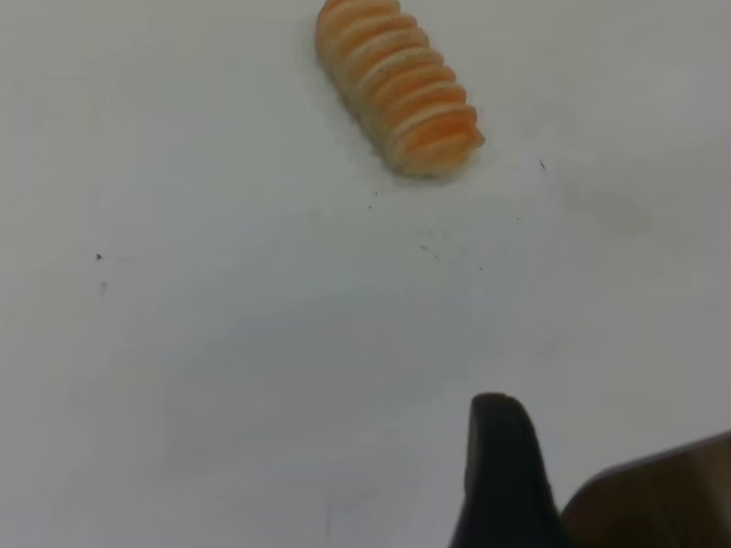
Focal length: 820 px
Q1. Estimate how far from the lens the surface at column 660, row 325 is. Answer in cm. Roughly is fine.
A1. 45 centimeters

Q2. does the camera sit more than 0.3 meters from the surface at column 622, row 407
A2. Yes

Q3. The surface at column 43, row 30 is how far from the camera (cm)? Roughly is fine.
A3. 57 centimeters

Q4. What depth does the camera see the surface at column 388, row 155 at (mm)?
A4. 491 millimeters

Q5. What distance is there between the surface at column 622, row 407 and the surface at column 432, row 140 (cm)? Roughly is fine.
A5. 18 centimeters

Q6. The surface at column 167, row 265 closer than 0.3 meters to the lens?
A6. No

